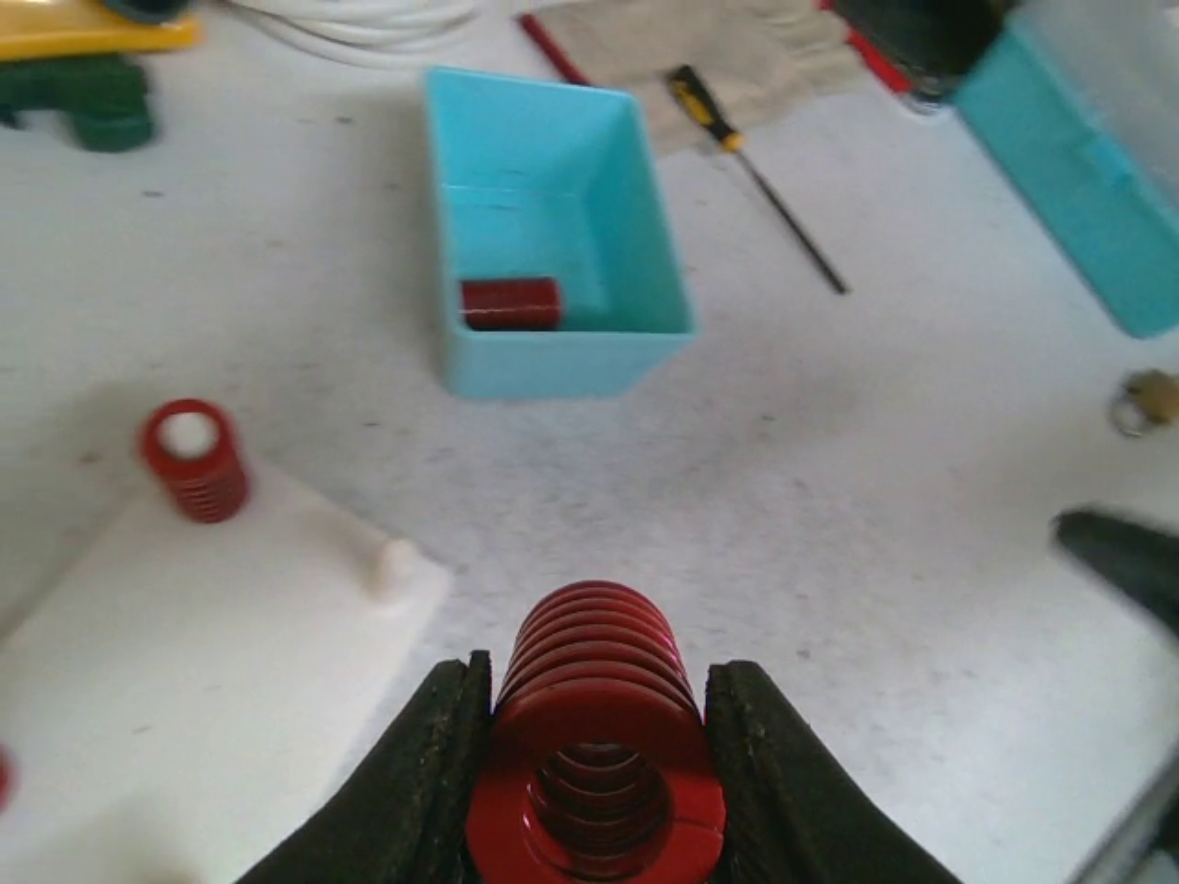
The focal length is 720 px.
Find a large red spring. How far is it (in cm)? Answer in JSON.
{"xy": [595, 790], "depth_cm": 9.9}
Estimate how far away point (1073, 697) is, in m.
0.40
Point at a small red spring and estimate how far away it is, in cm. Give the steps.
Position in the image: (186, 437)
Edge pixels: (163, 484), (232, 435)
Apparent span = √((232 - 163)² + (484 - 435)²) = 85 px
Actual span ≈ 2.7 cm
Distance from the camera = focal length × actual span / apparent span = 720 × 2.7 / 85 = 22.9 cm
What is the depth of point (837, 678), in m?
0.35
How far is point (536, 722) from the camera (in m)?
0.09
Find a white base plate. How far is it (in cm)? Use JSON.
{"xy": [190, 689], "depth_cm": 26.4}
